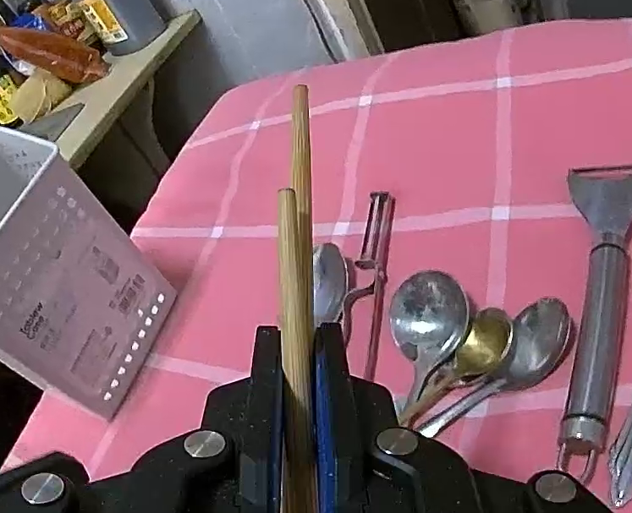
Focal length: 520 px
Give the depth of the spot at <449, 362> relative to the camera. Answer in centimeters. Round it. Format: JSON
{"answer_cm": 24}
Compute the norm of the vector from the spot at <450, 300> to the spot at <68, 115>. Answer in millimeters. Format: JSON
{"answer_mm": 671}
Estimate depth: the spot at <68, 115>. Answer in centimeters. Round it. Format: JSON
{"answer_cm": 70}
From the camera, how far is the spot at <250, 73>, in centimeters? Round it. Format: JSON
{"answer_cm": 87}
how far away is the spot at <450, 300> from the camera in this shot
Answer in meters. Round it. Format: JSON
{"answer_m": 0.24}
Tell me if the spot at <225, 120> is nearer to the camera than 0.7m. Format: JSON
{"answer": true}
